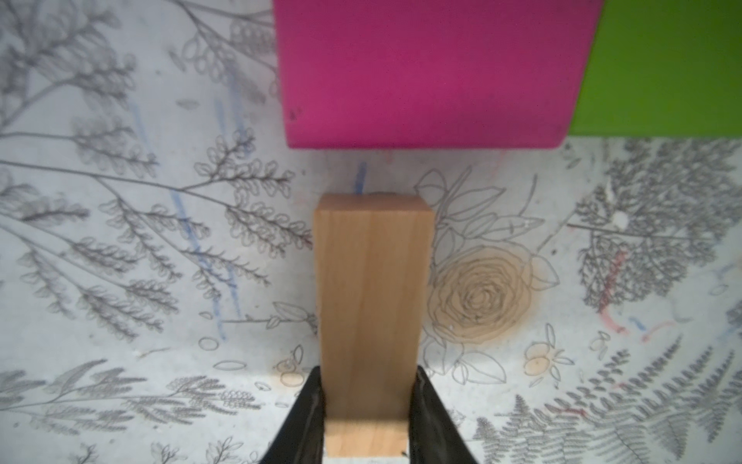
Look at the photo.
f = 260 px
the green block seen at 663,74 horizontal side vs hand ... right
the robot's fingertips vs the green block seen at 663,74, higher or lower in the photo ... lower
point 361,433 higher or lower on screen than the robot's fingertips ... lower
